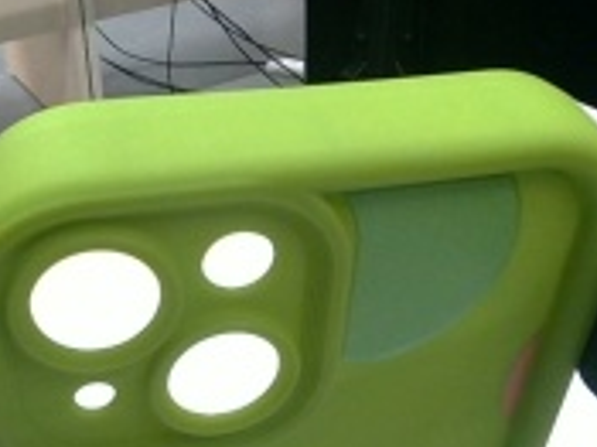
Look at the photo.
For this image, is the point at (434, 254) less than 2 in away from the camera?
No
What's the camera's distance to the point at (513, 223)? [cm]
8.6
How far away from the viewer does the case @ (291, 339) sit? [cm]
8.5
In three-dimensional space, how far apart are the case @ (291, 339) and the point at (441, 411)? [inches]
1.0
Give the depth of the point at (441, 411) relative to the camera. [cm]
9.8
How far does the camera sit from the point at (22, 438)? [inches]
3.2
